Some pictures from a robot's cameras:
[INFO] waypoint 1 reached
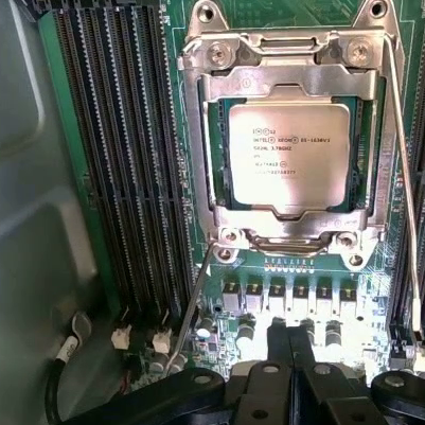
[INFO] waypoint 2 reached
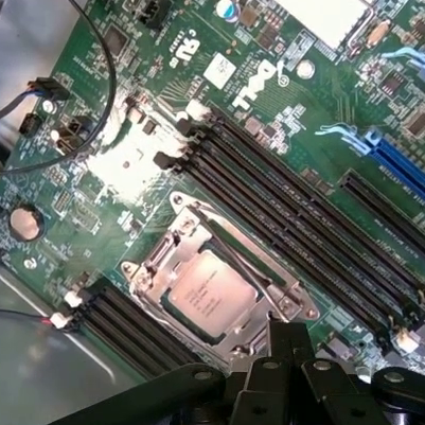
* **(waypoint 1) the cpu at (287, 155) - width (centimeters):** 4.4
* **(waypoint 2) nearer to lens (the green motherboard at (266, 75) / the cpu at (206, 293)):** green motherboard
